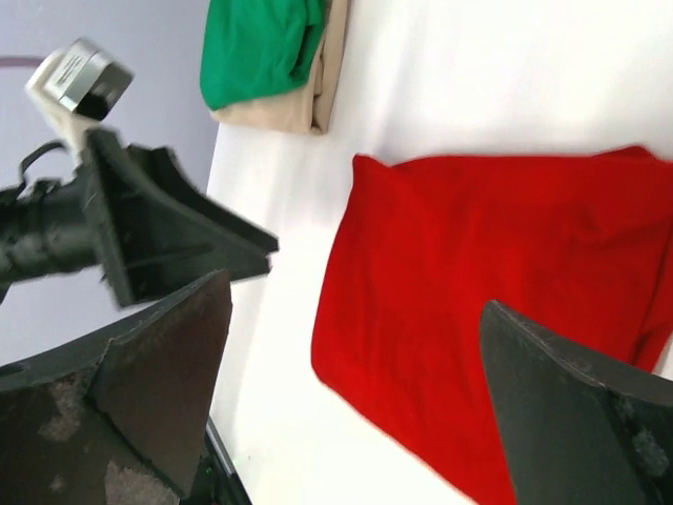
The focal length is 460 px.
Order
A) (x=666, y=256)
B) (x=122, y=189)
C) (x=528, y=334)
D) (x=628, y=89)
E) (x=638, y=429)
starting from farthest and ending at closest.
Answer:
(x=122, y=189), (x=628, y=89), (x=666, y=256), (x=528, y=334), (x=638, y=429)

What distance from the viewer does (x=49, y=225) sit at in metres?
0.287

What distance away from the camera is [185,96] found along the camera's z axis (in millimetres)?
700

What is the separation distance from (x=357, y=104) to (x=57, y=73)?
0.222 meters

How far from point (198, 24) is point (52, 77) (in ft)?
1.484

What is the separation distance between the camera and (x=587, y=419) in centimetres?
7.6

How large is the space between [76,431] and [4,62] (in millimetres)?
673

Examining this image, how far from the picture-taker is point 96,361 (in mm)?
87

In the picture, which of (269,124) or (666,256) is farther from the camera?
(269,124)

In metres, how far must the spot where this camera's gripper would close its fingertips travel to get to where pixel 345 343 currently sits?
0.198

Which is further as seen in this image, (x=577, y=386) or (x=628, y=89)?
(x=628, y=89)

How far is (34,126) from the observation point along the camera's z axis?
617mm

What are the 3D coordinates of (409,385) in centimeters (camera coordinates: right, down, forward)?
(4.7, 8.6, 29.1)

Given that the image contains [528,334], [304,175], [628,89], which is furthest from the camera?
[304,175]

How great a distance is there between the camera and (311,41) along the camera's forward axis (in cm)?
40.8

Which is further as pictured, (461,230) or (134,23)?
(134,23)

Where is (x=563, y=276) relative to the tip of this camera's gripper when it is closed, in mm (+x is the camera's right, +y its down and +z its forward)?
(110, -5, 73)

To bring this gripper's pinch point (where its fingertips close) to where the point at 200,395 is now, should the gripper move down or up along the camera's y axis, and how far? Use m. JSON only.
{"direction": "down", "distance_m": 0.022}

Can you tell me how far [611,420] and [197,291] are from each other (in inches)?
4.29

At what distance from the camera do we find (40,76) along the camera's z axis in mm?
277

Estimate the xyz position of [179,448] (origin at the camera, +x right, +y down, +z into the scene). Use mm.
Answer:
(-38, 48, 113)

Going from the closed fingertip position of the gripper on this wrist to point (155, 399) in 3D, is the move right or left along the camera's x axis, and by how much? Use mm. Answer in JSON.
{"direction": "left", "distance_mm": 43}

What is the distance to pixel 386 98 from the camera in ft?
1.208

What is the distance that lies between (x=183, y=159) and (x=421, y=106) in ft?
1.666

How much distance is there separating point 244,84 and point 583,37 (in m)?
0.322

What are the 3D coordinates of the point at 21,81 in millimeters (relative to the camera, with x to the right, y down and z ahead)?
(-398, -216, 591)

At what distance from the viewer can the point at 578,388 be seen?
3.11 inches
